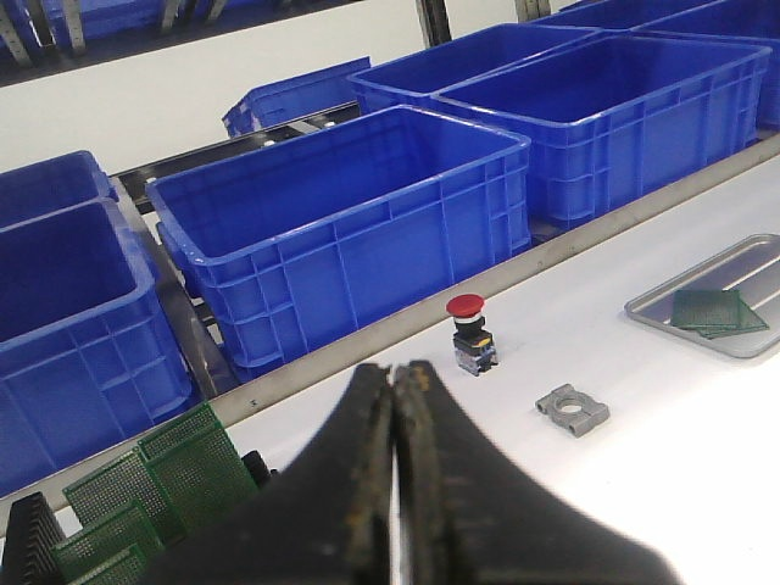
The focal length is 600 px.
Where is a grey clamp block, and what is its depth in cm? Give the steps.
Pixel: (586, 413)
Edges: (550, 394), (597, 425)
Apparent span = sqrt((597 - 550)**2 + (425 - 394)**2) = 56 px
Actual span ~ 5.0 cm
Depth = focal length * actual span / apparent span = 600 * 5.0 / 56 = 53.6 cm
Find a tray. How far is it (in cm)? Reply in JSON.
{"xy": [746, 267], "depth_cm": 68.0}
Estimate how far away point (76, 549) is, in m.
0.395
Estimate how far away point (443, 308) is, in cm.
73.2
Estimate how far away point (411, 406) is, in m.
0.094
